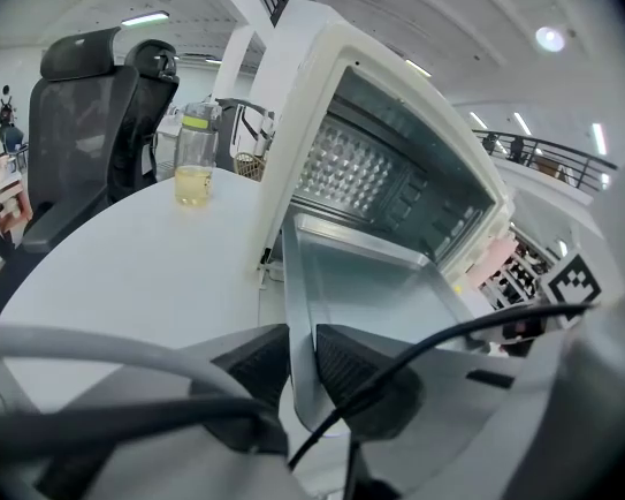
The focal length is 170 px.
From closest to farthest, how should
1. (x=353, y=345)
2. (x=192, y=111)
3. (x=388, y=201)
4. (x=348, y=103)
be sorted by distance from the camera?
(x=353, y=345)
(x=348, y=103)
(x=192, y=111)
(x=388, y=201)

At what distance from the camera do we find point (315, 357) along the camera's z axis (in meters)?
0.112

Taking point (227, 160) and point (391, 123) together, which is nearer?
point (391, 123)

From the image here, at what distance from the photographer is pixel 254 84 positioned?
93.46 inches

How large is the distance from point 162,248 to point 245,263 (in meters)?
0.112

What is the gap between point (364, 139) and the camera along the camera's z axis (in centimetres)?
33.0

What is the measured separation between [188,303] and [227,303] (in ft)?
0.130

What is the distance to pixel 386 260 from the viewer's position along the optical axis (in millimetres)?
261

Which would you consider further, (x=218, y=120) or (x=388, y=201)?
(x=388, y=201)

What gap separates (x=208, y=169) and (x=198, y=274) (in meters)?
0.190

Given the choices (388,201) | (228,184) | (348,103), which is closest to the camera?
(348,103)

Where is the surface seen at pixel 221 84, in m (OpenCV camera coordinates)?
(-1.379, -2.552, 1.771)

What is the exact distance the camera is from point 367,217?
0.484 meters

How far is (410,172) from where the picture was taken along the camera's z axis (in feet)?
1.261

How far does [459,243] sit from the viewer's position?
26.4 centimetres

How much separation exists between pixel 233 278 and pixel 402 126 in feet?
0.871

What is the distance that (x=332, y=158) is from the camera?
14.04 inches

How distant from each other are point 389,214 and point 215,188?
1.472 ft

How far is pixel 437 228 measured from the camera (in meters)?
0.312

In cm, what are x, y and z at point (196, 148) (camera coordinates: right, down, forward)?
(-18.0, -15.7, 20.8)

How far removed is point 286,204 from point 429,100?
0.519 ft

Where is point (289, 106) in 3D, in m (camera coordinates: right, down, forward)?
(-0.015, -0.102, 0.099)

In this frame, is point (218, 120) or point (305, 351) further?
point (218, 120)
